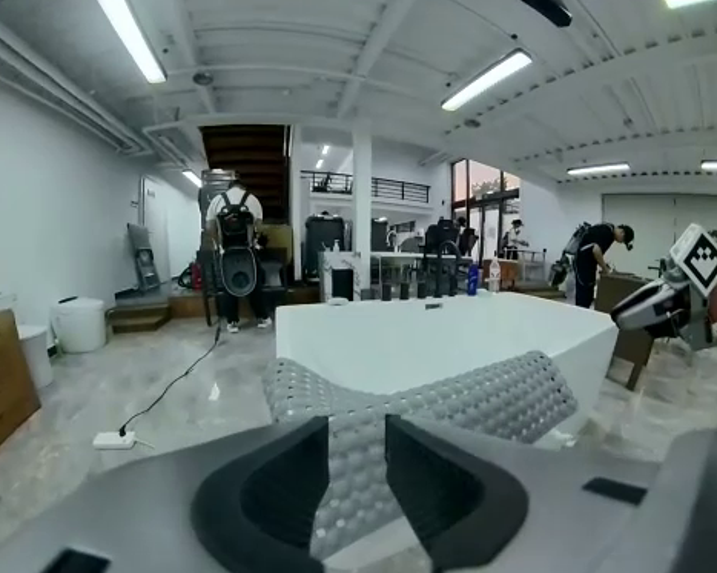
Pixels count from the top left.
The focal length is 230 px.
- In this image, which is closer: point 235,208 or point 323,300?
- point 235,208
- What is the true 3D distance from point 323,300 to point 235,208 in centimeters?
- 146cm
- what's the gap in depth from point 172,377 to point 263,102
Report lengths in centimeters.
- 123cm
- How far into the scene is point 378,123, counting from the camera in centimeters?
- 313cm
- How far away does point 275,148 sit from the point where this was shot in centimeters?
- 334cm
- Find the distance between point 412,317 and the camera. Report lengths in centimeters.
- 107cm
